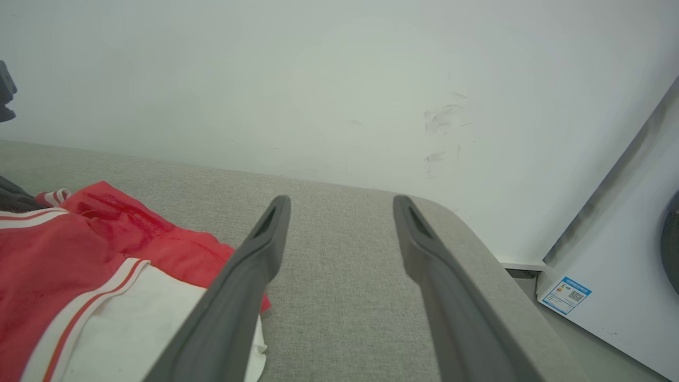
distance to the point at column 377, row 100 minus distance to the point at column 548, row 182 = -15.8 cm
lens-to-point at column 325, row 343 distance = 19.9 cm
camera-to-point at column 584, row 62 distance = 54.3 cm
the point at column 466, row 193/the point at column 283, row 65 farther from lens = the point at column 466, row 193
